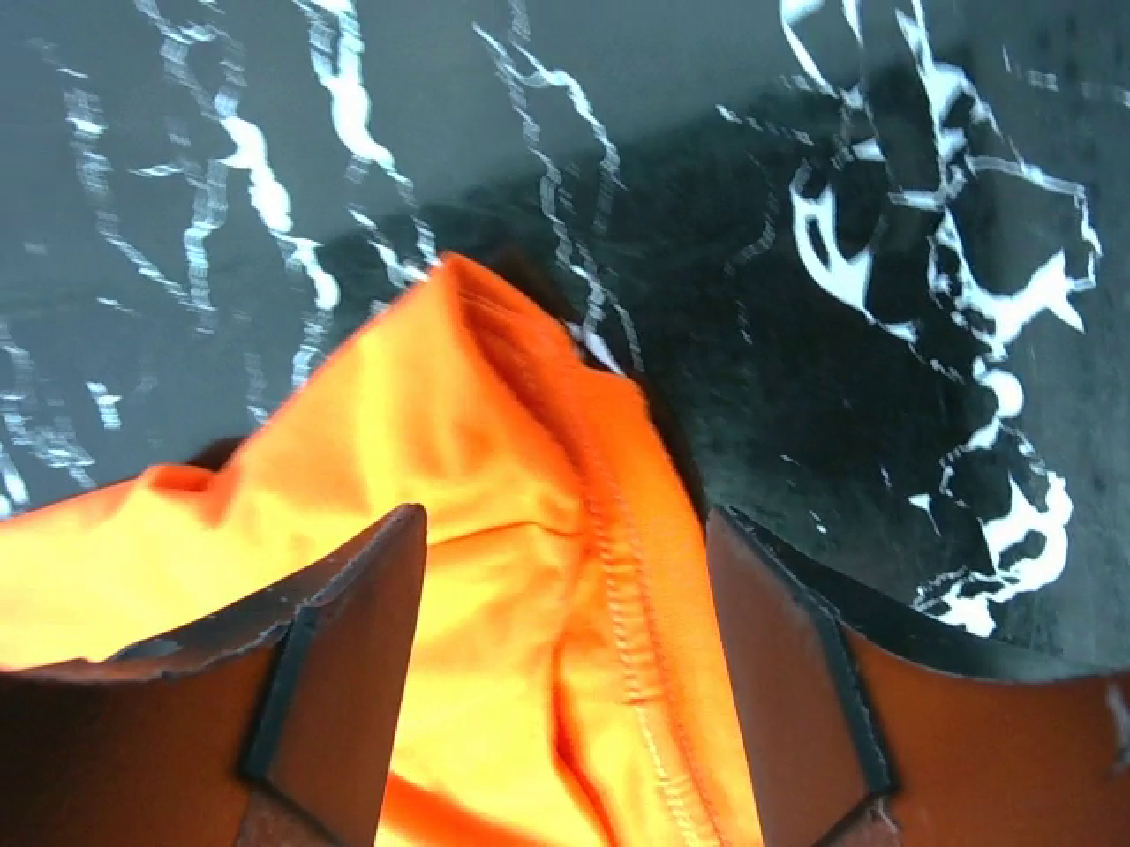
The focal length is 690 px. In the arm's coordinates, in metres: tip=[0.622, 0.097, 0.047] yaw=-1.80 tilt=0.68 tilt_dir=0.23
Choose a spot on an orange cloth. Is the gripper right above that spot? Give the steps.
Orange cloth: pixel (567, 719)
Spot straight below the gripper: (588, 494)
Gap right in the image: about -0.007 m
Gap up in the image: about -0.066 m
Image right, in the arm's axes = (cos(yaw), sin(yaw)) = (cos(-1.80), sin(-1.80)) = (-0.227, -0.974)
Image up, in the arm's axes = (-sin(yaw), cos(yaw)) = (0.974, -0.227)
Move = gap right * image right + gap up * image up = -0.007 * (-0.227, -0.974) + (-0.066) * (0.974, -0.227) = (-0.063, 0.022) m
New position = tip + move = (0.622, 0.097) + (-0.063, 0.022) = (0.559, 0.119) m
Length of the move = sqrt((-0.063)^2 + 0.022^2) = 0.067 m
Lined up (within 0.02 m)? 0.067 >= 0.02, so no
